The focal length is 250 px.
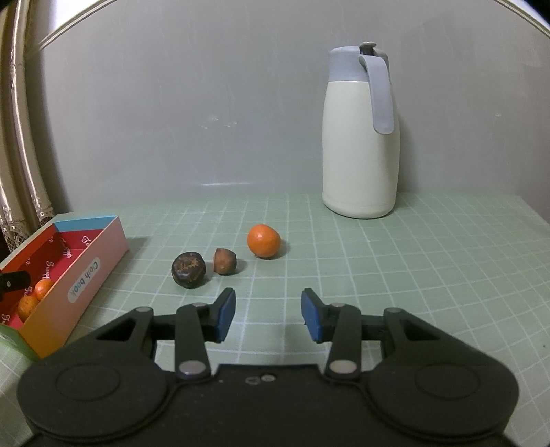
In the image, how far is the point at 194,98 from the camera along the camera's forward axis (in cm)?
44.1

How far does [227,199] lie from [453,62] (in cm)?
56.0

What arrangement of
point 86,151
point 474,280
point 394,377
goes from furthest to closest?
point 86,151, point 474,280, point 394,377

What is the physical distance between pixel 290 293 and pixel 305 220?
0.523 feet

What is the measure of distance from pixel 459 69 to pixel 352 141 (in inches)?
13.50

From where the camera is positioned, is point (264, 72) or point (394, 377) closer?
point (394, 377)

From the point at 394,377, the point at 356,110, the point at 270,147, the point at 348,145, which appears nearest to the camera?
the point at 394,377

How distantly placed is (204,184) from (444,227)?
0.468 m

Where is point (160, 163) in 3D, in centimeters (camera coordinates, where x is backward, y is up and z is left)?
(-51.4, 15.4, 23.9)

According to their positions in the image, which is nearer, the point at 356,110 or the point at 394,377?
the point at 394,377

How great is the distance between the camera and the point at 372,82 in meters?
0.249

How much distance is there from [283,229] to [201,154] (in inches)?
9.98

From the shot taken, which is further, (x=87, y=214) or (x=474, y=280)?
(x=87, y=214)

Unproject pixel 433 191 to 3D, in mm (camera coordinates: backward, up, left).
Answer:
(-454, 88, -347)

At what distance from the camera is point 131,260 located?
0.332m

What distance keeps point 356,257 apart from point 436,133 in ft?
1.133

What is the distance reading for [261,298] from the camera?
25.5 cm

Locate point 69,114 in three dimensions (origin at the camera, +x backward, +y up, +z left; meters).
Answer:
(-0.462, 0.312, 0.524)

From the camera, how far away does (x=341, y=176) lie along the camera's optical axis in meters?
0.363

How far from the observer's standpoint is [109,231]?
0.305 m

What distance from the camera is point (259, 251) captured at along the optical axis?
0.301 m

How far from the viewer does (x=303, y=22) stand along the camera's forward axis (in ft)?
1.139

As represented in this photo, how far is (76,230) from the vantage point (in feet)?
1.129
